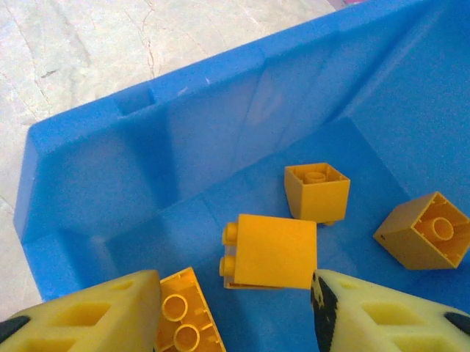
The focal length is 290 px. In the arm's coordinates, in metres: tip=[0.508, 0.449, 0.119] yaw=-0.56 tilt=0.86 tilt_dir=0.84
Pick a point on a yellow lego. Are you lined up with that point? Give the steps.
Yellow lego: at (269, 251)
Where the gripper would land if lowered vertically: (208, 289)
Offset right in the image ≈ 0.022 m
Offset up in the image ≈ 0.016 m
Image right, in the arm's axes = (cos(yaw), sin(yaw)) = (cos(-0.56), sin(-0.56)) = (0.847, -0.531)
Image up, in the arm's axes = (-sin(yaw), cos(yaw)) = (0.531, 0.847)
Move = offset right × image right + offset up × image up = 0.022 × (0.847, -0.531) + 0.016 × (0.531, 0.847) = (0.027, 0.002) m
Goal = tip + move = (0.508, 0.449) + (0.027, 0.002) = (0.535, 0.451) m
Distance to move = √(0.027² + 0.002²) = 0.027 m
Lined up (within 0.02 m)? 0.027 ≥ 0.02, so no
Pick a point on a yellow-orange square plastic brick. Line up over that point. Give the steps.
Yellow-orange square plastic brick: at (424, 232)
Where the gripper would land if lowered vertically: (208, 289)
Offset right in the image ≈ 0.122 m
Offset up in the image ≈ 0.029 m
Image right, in the arm's axes = (cos(yaw), sin(yaw)) = (cos(-0.56), sin(-0.56)) = (0.847, -0.531)
Image up, in the arm's axes = (-sin(yaw), cos(yaw)) = (0.531, 0.847)
Move = offset right × image right + offset up × image up = 0.122 × (0.847, -0.531) + 0.029 × (0.531, 0.847) = (0.119, -0.040) m
Goal = tip + move = (0.508, 0.449) + (0.119, -0.040) = (0.627, 0.409) m
Distance to move = √(0.119² + (-0.040)²) = 0.126 m
Already lined up (within 0.02 m)? 0.126 ≥ 0.02, so no
